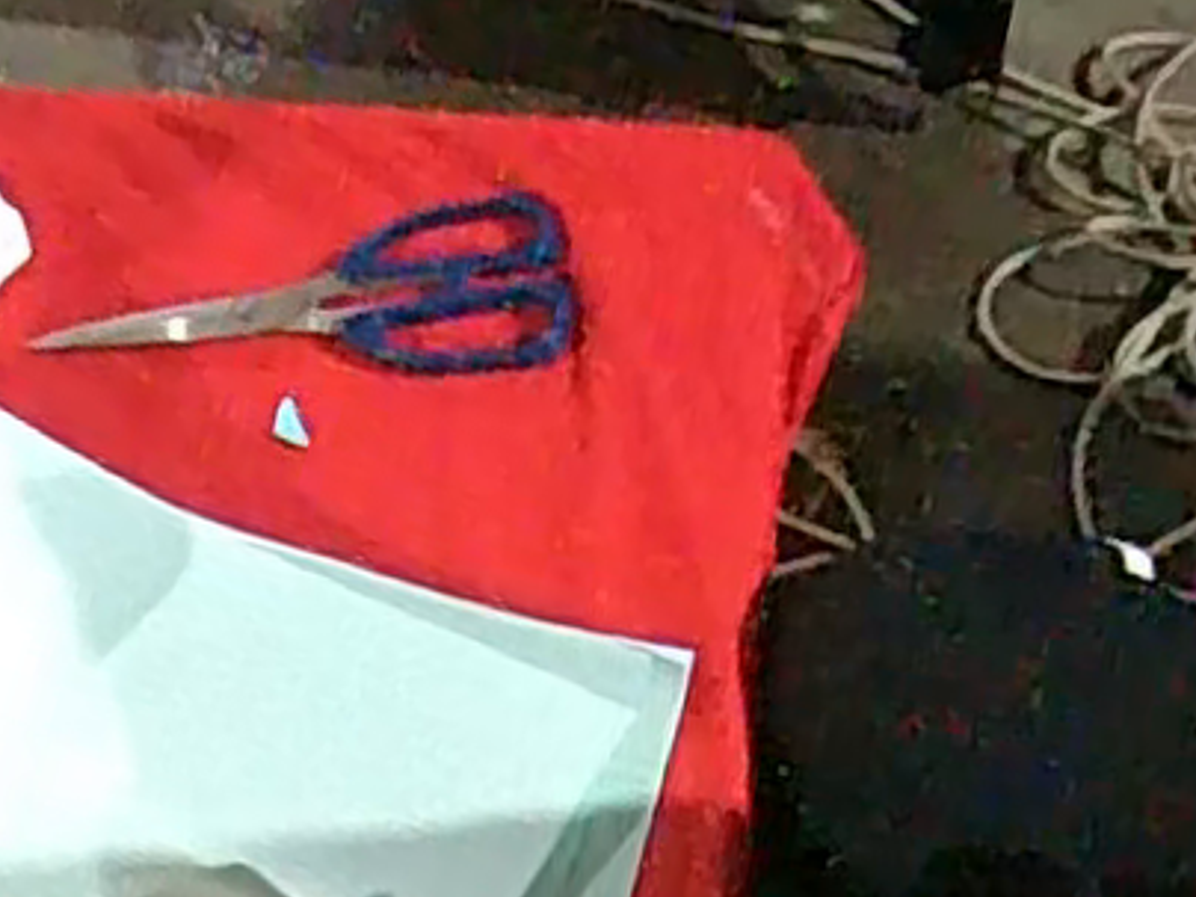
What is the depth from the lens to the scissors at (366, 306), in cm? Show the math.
Opposite edges: (39, 352), (573, 252)
True span parallel to the image plane ~ 18.5 cm
Apparent span = sqrt((573 - 39)**2 + (352 - 252)**2) = 543 px
Focal length ~ 1880 px
Distance from the camera = focal length * true span / apparent span = 1880 * 18.5 / 543 = 64.1 cm
